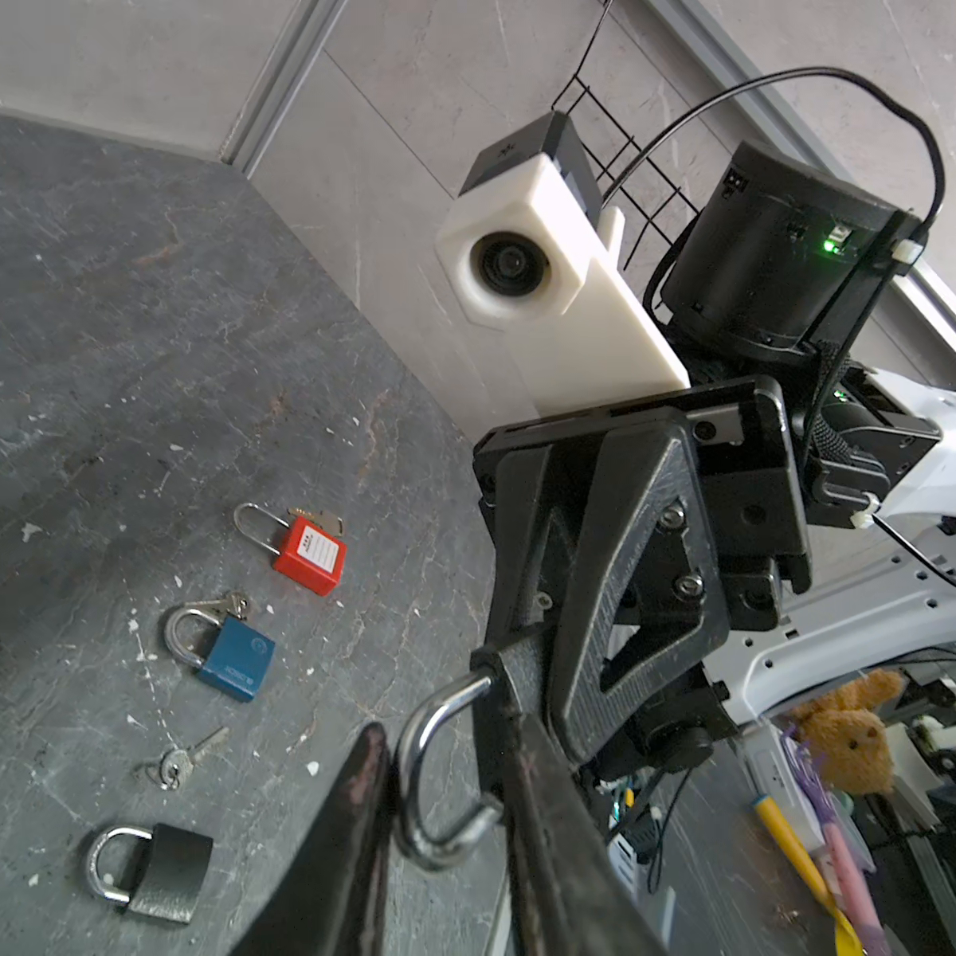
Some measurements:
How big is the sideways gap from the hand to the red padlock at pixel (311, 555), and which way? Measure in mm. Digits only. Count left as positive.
98
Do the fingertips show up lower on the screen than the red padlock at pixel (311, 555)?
yes
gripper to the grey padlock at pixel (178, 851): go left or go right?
left
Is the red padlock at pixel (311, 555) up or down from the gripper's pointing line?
down
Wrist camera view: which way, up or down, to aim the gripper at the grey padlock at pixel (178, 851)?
down
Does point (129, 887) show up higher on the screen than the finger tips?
no
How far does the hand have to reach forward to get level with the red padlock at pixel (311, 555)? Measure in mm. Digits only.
259
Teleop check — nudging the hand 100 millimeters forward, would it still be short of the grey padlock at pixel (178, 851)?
no
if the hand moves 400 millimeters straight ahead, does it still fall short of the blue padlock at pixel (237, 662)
no
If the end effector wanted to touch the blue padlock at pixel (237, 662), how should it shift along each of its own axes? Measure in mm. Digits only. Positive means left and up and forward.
123, -156, 170
